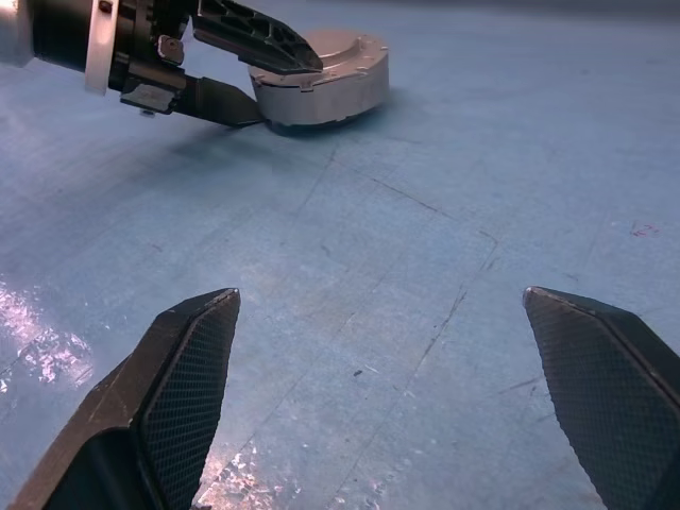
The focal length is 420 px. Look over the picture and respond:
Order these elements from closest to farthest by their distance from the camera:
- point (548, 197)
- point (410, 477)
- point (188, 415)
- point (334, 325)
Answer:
point (188, 415), point (410, 477), point (334, 325), point (548, 197)

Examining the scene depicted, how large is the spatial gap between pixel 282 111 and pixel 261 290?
0.13 meters

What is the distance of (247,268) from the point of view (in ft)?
0.66

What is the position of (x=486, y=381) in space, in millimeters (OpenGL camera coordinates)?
(53, -45, -149)

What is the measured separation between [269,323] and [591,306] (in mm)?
126

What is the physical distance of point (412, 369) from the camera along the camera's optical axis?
15.6 cm

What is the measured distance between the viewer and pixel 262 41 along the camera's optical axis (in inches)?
8.71

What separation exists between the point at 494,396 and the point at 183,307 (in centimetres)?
11.0

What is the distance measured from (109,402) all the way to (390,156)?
0.720 feet

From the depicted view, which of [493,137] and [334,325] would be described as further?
[493,137]

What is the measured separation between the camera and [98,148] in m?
0.31

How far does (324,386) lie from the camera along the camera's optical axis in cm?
15.5

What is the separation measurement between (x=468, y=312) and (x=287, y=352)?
2.94 inches

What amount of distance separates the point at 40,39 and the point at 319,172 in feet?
0.50

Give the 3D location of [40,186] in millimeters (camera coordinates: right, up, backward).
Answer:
(-202, 47, -284)

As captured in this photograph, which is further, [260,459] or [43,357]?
[43,357]

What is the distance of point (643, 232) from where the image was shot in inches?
7.56

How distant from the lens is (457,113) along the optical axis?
0.28 metres

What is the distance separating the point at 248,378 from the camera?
0.16 meters

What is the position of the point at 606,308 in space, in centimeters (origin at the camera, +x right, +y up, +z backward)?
(5.1, -1.0, -8.0)

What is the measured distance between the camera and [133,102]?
0.23m

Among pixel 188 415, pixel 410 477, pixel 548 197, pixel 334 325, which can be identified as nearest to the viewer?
pixel 188 415
